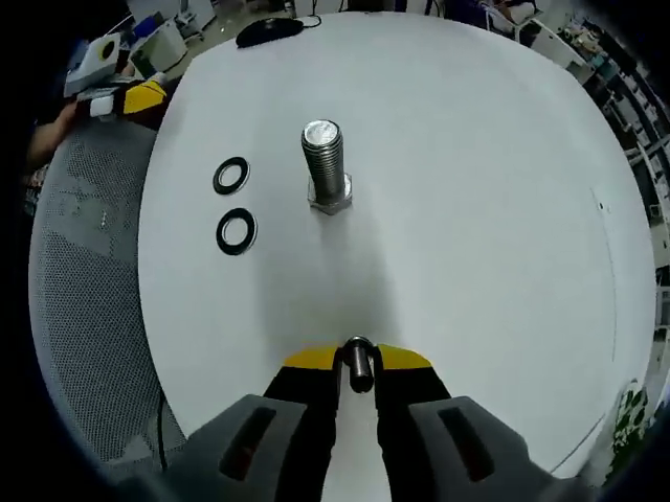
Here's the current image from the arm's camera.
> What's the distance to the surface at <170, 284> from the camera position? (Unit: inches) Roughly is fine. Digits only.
6
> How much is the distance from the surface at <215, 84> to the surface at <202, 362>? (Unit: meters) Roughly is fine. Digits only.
0.33
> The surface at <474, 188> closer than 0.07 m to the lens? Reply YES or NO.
NO
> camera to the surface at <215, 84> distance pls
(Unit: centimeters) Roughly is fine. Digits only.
19
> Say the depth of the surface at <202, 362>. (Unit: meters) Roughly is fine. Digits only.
0.13
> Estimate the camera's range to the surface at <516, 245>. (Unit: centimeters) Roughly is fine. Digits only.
15
